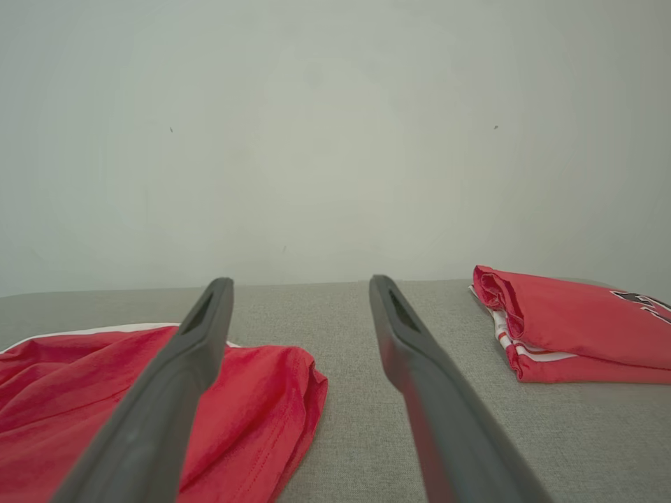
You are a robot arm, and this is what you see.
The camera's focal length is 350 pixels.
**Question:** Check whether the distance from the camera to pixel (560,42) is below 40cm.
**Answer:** no

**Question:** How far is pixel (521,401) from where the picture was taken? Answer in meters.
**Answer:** Pixel (521,401) sits about 0.269m away.

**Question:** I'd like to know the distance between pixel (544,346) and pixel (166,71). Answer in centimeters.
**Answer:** They're about 69.6cm apart.

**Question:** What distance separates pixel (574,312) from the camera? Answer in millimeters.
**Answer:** That's 335mm.

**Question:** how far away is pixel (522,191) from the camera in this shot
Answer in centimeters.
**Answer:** About 63.8cm.

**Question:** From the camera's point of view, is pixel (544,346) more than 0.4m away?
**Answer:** no

